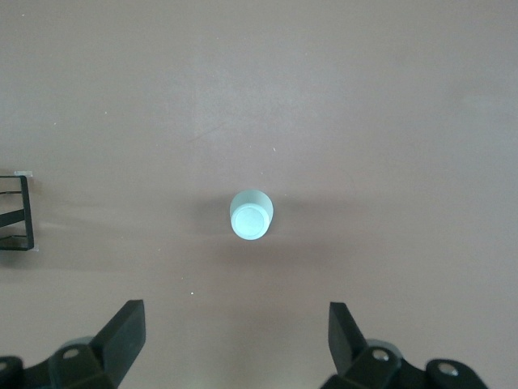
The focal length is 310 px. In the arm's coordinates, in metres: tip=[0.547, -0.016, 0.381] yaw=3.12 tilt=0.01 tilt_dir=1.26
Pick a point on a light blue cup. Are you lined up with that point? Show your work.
Light blue cup: pixel (251, 206)
Going straight down, the gripper lands at: (252, 210)
Error right in the picture ≈ -0.002 m
Error up in the picture ≈ 0.006 m
Picture right, in the arm's axes = (cos(yaw), sin(yaw)) = (cos(3.12), sin(3.12)) = (-1.000, 0.022)
Picture up, in the arm's axes = (-sin(yaw), cos(yaw)) = (-0.022, -1.000)
Move = error right × picture right + error up × picture up = -0.002 × (-1.000, 0.022) + 0.006 × (-0.022, -1.000) = (0.002, -0.006) m
New position = tip + move = (0.547, -0.016) + (0.002, -0.006) = (0.549, -0.022) m
Length of the move = √(0.002² + (-0.006)²) = 0.006 m
Lined up (within 0.02 m)? 0.006 < 0.02, so yes
